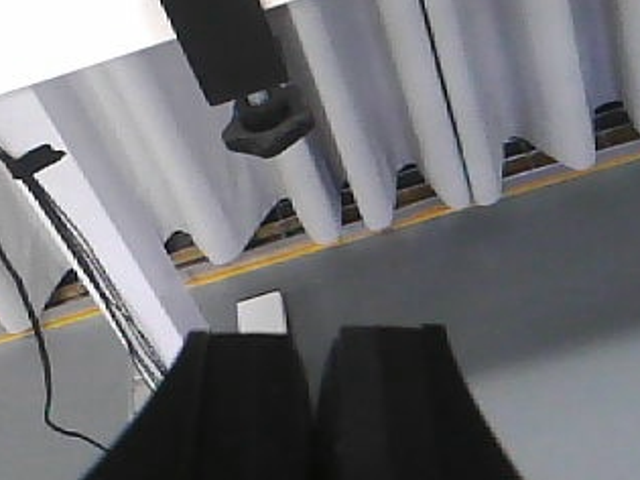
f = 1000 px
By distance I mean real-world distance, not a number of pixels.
Going straight from point (569, 31) to point (238, 108) covers 90.6 cm.
Point (569, 31) sits deeper in the scene than point (307, 407), by 110.1 cm.
The distance from the camera to point (586, 375) comes out to 118.0 cm.
